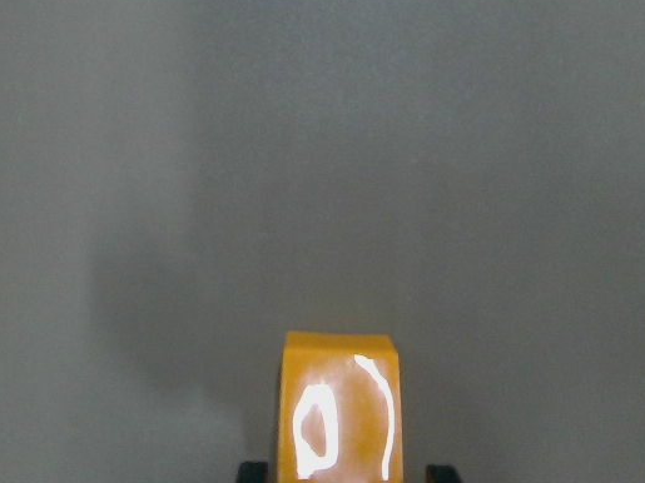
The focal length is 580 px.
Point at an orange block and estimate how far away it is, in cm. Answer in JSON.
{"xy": [341, 394], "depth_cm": 14.9}
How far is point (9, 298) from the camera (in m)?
0.175
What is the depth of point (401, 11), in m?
0.173
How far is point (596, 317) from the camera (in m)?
0.172
